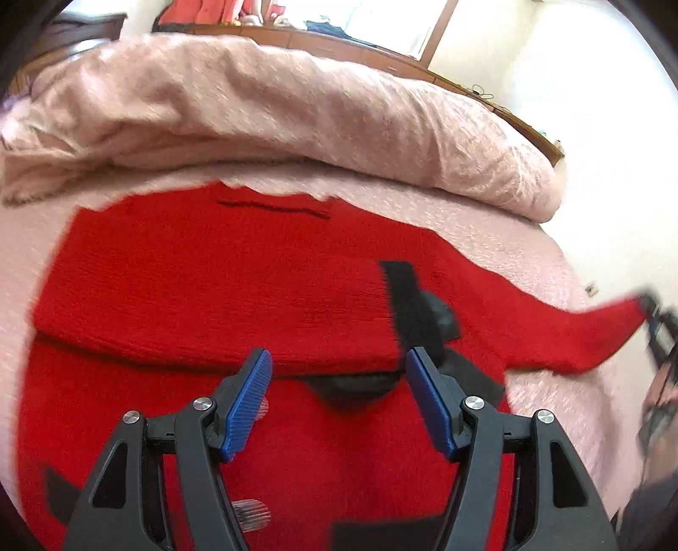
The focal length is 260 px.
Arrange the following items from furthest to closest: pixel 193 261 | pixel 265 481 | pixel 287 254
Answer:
pixel 287 254 > pixel 193 261 > pixel 265 481

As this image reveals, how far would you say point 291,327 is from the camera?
0.19 metres

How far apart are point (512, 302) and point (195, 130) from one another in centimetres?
44.1

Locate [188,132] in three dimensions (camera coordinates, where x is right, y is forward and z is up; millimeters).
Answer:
(-179, 234, 182)

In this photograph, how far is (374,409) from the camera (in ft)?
0.54

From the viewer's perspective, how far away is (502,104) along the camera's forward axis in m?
1.59

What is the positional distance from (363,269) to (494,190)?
386 mm

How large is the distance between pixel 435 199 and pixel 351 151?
171 millimetres

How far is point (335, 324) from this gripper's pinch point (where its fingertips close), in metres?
0.07

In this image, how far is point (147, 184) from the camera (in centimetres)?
24.7

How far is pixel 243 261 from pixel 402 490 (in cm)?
21.7

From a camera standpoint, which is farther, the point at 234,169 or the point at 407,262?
the point at 234,169

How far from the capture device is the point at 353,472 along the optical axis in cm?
13.2

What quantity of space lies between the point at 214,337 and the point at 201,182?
8.56 inches

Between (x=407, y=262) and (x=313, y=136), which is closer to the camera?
(x=407, y=262)

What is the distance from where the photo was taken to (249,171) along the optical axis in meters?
0.31

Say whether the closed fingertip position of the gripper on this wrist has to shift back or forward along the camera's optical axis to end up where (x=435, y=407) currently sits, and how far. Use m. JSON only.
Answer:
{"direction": "back", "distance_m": 0.053}

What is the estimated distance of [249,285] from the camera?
0.20 meters

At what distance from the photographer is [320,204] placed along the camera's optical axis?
28.9 cm

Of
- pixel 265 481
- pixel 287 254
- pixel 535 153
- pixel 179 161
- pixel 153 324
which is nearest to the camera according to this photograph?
pixel 265 481

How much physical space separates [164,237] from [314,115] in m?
0.23

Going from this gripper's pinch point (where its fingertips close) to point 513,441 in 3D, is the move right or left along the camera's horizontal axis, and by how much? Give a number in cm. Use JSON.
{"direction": "right", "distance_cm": 5.8}

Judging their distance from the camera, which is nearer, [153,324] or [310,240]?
[153,324]

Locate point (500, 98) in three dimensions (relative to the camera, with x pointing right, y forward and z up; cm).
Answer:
(152.2, 161.4, 175.3)

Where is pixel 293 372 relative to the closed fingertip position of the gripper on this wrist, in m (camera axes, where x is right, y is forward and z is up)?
(-0.030, 0.036, -0.024)

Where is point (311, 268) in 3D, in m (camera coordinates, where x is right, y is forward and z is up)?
(-0.024, 0.230, 0.015)

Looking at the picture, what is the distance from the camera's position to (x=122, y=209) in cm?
19.7
